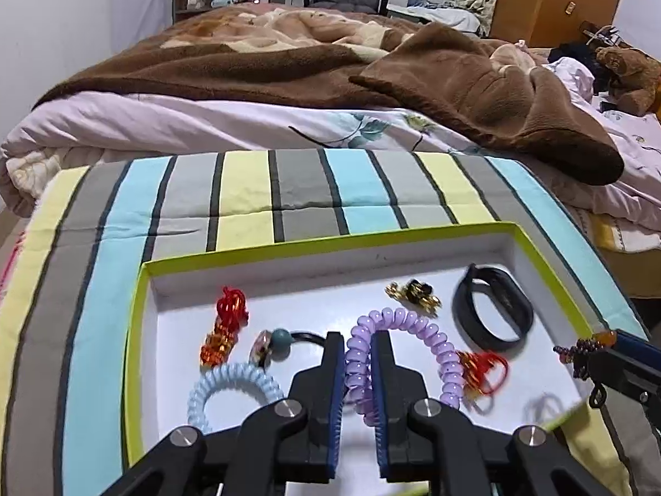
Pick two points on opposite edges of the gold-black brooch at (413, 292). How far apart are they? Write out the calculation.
Real span ≈ 3.7 cm
Endpoints: (391, 282), (440, 305)
Apparent span = √((440 − 391)² + (305 − 282)²) = 54 px
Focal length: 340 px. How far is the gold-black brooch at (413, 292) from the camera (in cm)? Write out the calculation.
Depth = focal length × real span / apparent span = 340 × 3.7 / 54 = 23.3 cm
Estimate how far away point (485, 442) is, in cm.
6.9
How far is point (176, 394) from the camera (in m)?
0.162
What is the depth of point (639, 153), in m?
0.630
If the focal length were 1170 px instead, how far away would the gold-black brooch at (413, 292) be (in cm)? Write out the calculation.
Depth = focal length × real span / apparent span = 1170 × 3.7 / 54 = 80.2 cm
